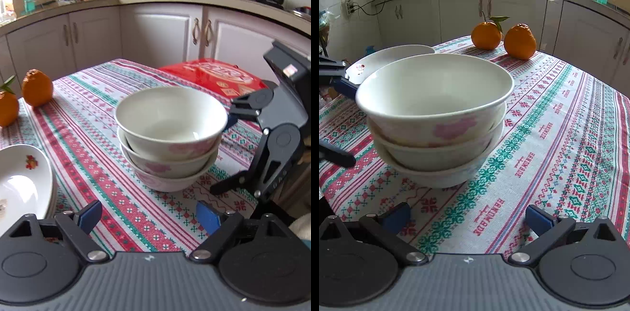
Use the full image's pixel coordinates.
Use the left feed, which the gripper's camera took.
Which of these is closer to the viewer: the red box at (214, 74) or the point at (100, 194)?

point at (100, 194)

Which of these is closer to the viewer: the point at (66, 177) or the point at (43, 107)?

point at (66, 177)

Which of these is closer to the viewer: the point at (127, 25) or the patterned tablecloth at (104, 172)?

patterned tablecloth at (104, 172)

